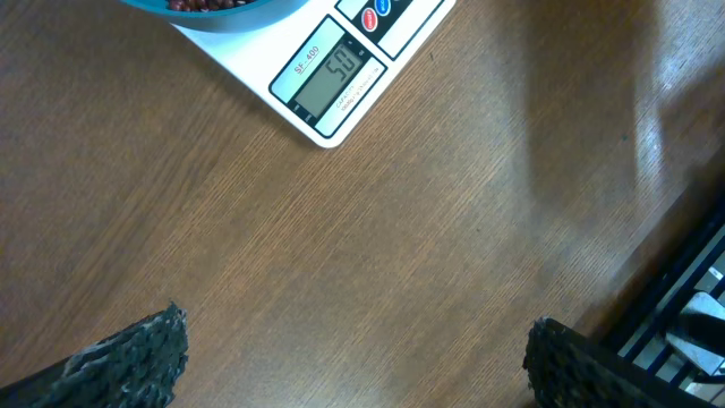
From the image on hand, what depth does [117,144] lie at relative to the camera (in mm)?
270

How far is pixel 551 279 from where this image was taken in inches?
11.37

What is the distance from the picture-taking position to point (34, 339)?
272 mm

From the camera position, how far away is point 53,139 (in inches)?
10.57

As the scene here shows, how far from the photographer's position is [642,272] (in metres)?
0.292

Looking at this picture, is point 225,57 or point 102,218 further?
point 102,218

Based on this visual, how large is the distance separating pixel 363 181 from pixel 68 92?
22.7 centimetres

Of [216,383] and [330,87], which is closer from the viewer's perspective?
[330,87]

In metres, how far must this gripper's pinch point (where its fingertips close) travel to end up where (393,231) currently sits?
0.188

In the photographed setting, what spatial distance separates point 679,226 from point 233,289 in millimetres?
355

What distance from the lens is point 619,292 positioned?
29.2cm

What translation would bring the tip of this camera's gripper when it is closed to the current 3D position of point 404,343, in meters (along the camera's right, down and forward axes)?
(0.033, 0.074, 0.190)

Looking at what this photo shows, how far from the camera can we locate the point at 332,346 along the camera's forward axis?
11.11 inches

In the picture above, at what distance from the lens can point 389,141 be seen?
0.279 m

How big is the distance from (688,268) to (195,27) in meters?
0.380

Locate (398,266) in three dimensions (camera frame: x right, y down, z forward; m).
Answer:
(0.027, 0.048, 0.283)

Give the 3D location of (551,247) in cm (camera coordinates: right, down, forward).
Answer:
(14.8, 3.4, 28.8)

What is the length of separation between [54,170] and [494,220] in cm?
33.2

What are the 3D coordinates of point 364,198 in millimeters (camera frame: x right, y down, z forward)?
(1, -4, 280)

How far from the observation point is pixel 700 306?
0.270 metres

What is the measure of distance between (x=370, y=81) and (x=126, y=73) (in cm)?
18.1

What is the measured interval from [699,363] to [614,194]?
0.444ft

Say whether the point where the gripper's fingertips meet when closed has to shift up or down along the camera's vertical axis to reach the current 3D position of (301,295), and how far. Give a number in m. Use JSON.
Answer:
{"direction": "down", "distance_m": 0.035}

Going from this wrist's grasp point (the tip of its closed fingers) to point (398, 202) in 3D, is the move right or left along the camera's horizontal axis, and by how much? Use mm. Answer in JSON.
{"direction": "right", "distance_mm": 27}
